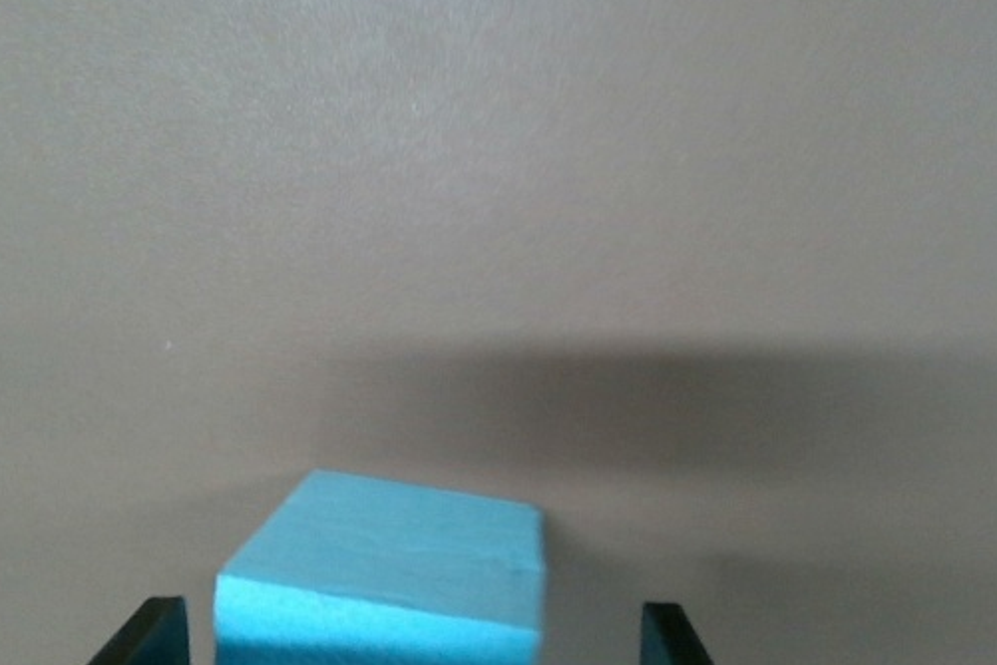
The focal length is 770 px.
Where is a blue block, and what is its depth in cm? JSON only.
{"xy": [381, 606], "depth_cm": 13.7}
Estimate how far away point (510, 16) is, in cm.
18.4
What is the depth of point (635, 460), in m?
0.20
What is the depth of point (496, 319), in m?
0.20
